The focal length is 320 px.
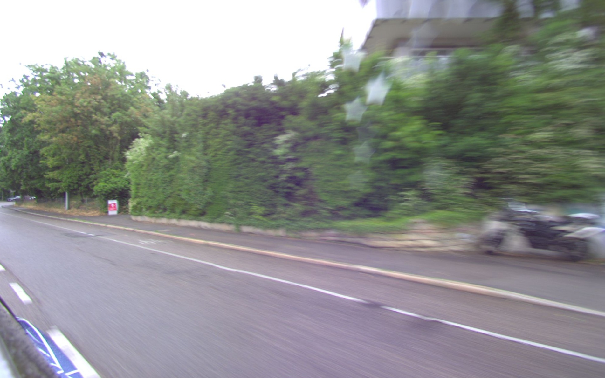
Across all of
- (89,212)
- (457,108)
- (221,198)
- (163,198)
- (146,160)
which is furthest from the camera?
(89,212)

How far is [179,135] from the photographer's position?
53.6ft

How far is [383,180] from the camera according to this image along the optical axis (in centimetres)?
871

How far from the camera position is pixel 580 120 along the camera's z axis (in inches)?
296

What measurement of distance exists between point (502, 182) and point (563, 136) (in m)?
1.71

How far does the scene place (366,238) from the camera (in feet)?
28.3

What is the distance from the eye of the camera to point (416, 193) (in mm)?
8306

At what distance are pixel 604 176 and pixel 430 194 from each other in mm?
3793

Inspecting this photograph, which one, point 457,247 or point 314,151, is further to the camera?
point 314,151

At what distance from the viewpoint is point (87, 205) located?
27.4 metres

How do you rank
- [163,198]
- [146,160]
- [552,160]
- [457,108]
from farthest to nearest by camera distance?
[146,160] > [163,198] > [457,108] > [552,160]

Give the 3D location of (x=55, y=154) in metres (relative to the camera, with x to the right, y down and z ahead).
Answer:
(-22.98, -3.06, 29.11)

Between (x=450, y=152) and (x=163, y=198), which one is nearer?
(x=450, y=152)

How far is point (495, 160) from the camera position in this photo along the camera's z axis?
27.2 feet

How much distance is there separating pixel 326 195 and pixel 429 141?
3.22 m

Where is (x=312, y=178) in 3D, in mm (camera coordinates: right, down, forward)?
(300, -312, 10065)

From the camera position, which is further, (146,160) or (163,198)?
(146,160)

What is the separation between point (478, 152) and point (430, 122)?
2.05 meters

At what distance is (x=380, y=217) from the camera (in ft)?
29.2

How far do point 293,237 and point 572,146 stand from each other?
749 cm

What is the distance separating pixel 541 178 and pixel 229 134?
34.2 ft

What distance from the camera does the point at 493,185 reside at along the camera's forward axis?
8149 millimetres

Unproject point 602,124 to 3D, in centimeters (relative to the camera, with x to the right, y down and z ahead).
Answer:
(699, -147, 749)
